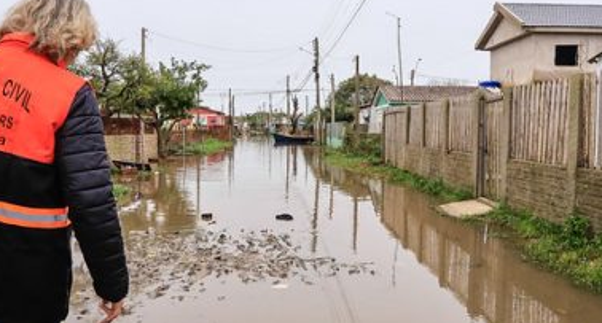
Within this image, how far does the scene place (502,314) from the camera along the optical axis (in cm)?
464

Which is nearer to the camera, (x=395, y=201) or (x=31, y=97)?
(x=31, y=97)

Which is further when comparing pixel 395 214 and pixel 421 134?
pixel 421 134

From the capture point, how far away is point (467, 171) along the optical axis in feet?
35.7

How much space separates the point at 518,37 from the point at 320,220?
58.6ft

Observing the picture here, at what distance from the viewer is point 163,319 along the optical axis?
14.5ft

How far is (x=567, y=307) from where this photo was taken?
469 centimetres

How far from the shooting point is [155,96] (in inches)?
878

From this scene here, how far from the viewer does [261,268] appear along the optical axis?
6.10m

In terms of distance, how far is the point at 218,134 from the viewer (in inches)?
2018

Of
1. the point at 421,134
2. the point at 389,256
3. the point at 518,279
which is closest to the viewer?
the point at 518,279

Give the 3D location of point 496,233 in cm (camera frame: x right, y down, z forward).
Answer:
(252, 93, 772)

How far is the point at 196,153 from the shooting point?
1194 inches

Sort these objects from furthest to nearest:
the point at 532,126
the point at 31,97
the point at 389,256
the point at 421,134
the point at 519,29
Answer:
the point at 519,29 > the point at 421,134 > the point at 532,126 > the point at 389,256 > the point at 31,97

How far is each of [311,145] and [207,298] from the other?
39.3 m

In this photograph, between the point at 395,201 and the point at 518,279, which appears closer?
the point at 518,279

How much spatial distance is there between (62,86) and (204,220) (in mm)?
7091

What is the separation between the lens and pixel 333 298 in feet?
16.5

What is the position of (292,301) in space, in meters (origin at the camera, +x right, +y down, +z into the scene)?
(-0.08, 1.17, 4.95)

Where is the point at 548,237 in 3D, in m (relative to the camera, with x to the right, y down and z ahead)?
(2.77, 0.85, 6.68)

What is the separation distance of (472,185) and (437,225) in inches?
86.8

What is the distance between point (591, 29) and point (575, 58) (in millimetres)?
1192

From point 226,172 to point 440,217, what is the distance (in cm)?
1053
